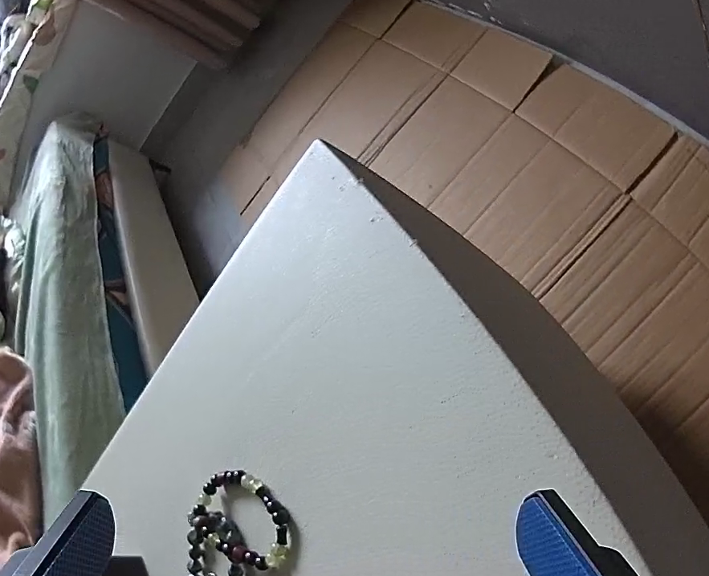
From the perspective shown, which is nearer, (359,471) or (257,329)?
(359,471)

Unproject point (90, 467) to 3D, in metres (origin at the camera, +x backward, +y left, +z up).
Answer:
(-0.487, 0.305, -0.201)

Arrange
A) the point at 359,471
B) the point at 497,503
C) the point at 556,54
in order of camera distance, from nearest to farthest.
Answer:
the point at 497,503, the point at 359,471, the point at 556,54

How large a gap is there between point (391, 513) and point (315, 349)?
0.089m

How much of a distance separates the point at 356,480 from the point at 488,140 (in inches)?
26.09

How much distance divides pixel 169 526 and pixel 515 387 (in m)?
0.252

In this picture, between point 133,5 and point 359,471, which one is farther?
point 133,5

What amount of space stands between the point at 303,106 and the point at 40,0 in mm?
938

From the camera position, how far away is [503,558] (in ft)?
0.479

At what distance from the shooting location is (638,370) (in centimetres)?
50.4

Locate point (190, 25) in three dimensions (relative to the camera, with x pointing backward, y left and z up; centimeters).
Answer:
(-125.9, 45.6, 79.2)

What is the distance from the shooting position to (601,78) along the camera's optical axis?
635 mm

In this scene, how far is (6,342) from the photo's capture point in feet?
2.450

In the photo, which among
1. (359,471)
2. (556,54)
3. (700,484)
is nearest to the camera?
(359,471)

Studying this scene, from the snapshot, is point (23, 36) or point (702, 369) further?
point (23, 36)

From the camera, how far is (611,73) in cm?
60.8

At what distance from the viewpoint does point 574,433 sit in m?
0.154

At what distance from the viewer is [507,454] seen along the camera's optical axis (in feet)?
0.521

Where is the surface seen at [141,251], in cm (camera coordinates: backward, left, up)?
(-99.1, 45.0, 8.8)

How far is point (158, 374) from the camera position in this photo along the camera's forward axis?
0.346 m

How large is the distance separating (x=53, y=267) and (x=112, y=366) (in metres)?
0.247

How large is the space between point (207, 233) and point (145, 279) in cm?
37.2

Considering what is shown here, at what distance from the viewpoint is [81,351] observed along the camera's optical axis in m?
0.633
